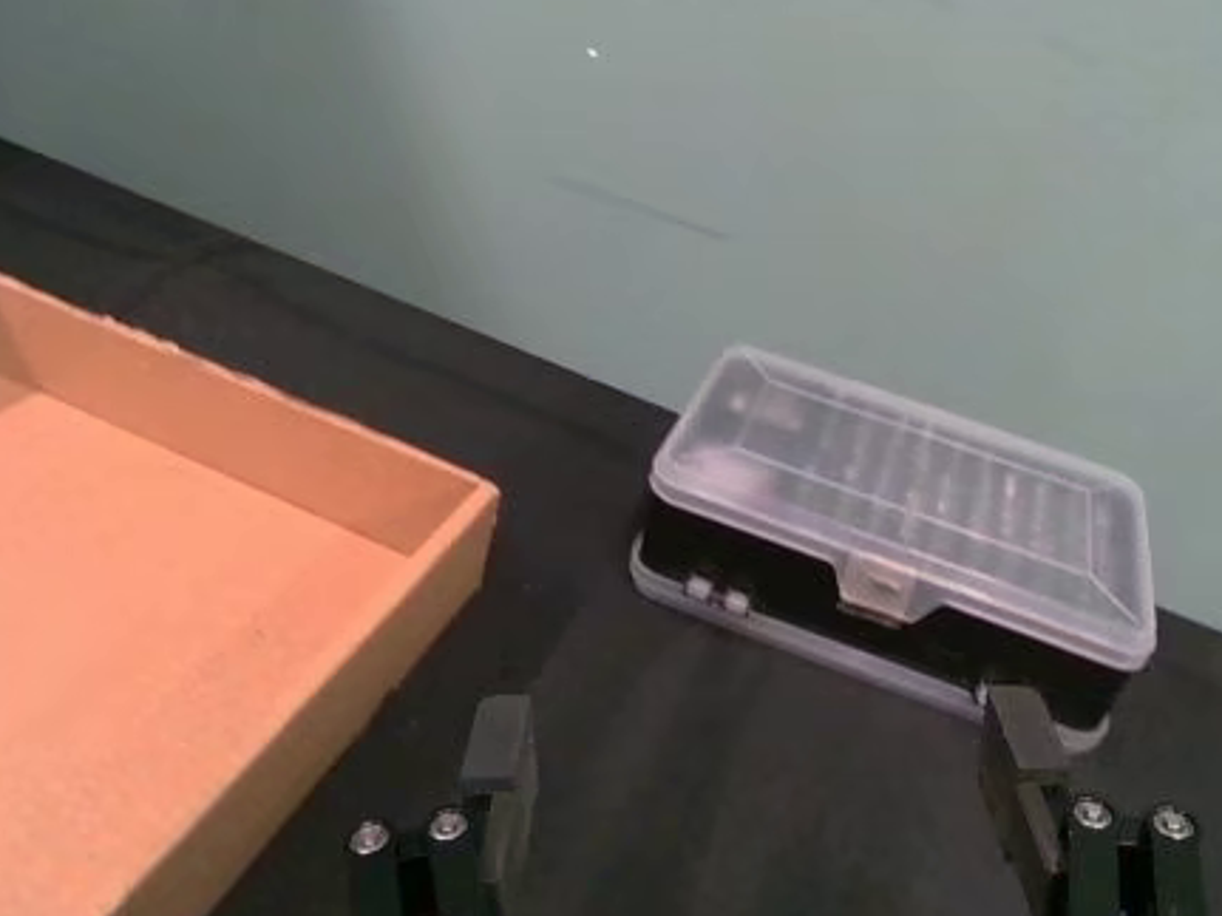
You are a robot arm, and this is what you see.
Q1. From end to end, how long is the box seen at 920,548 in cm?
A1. 15.1

